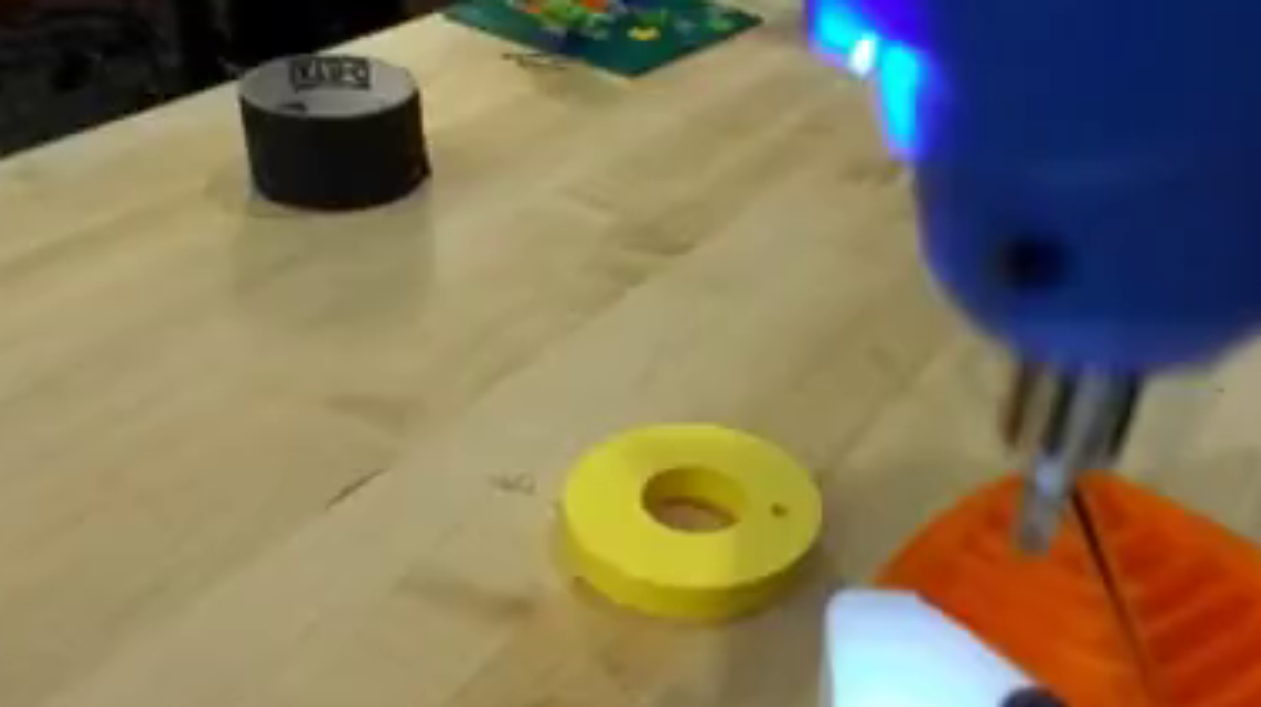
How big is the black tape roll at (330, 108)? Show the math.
True size ≈ 8.1 cm
Opposite edges: (249, 143), (422, 118)
Apparent size = √((422 − 249)² + (143 − 118)²) = 175 px
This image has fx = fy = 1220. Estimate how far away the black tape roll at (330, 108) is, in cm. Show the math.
Depth = focal length × true size / apparent size = 1220 × 8.1 / 175 = 56.5 cm
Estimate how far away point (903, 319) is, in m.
0.570
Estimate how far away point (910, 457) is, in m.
0.482
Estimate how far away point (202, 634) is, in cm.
37.1
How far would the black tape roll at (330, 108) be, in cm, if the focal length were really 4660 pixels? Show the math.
Depth = focal length × true size / apparent size = 4660 × 8.1 / 175 = 215.7 cm
